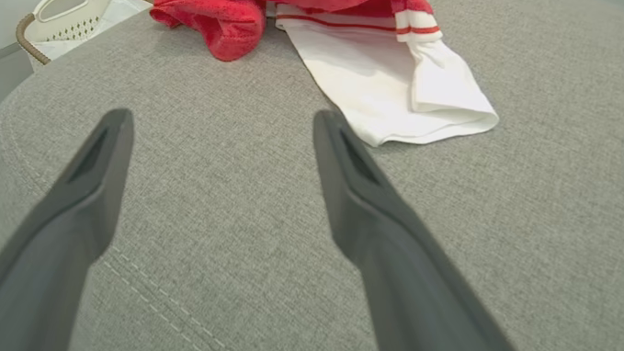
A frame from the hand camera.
- the surface at 177,175 range from camera: 22.7 centimetres
- less depth (the surface at 150,234 vs the surface at 156,32): the surface at 150,234
- the surface at 560,274 depth value: 22.9 centimetres
- depth at the surface at 306,186: 23.3 centimetres
- the surface at 119,321 distance to camera: 20.6 centimetres
